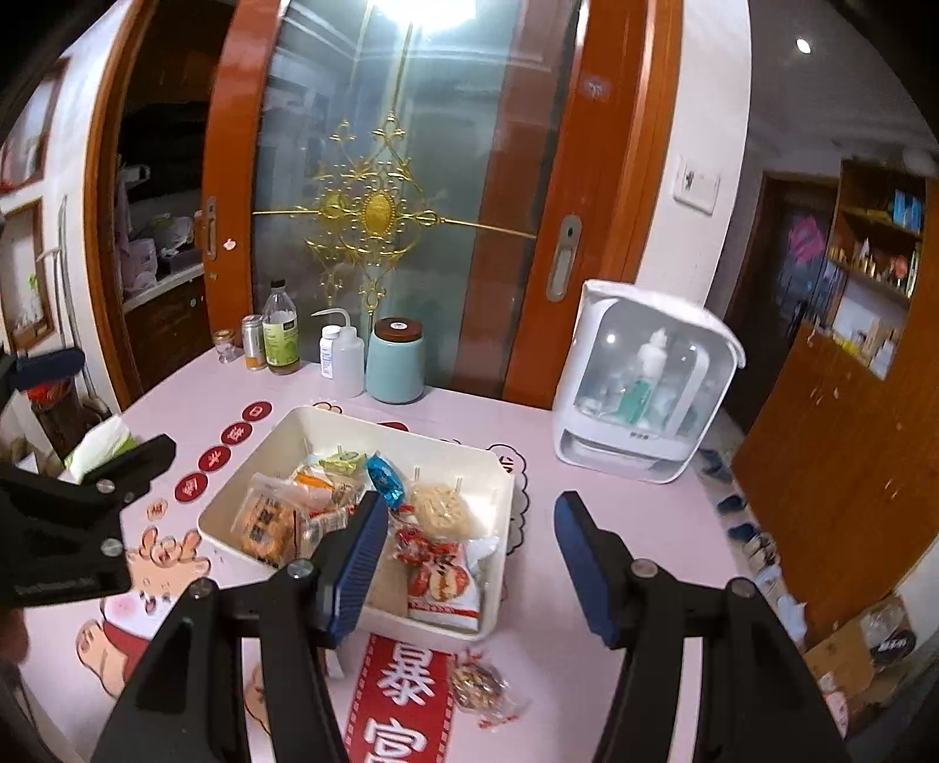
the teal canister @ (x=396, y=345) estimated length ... 155 mm
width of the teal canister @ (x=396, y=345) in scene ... 102 mm
